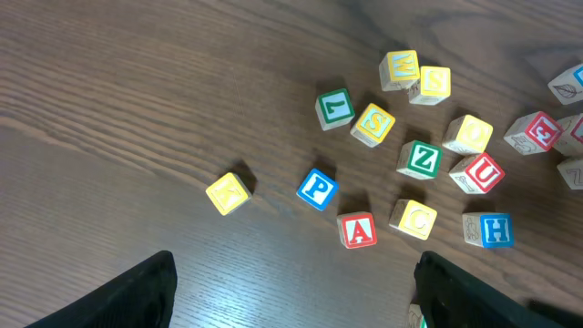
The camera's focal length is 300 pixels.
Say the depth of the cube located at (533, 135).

roughly 28.8 centimetres

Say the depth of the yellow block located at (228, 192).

roughly 27.8 centimetres

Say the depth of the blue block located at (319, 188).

roughly 28.0 centimetres

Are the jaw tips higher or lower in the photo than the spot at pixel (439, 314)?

higher

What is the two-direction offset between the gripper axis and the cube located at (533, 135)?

23.6 centimetres to the right and 2.9 centimetres down

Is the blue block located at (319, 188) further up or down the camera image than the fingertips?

up

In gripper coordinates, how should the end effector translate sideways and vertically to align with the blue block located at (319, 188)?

2.5 centimetres to the right and 7.1 centimetres down

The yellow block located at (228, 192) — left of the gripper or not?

yes

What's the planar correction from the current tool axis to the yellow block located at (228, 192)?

6.1 centimetres to the left and 7.4 centimetres down

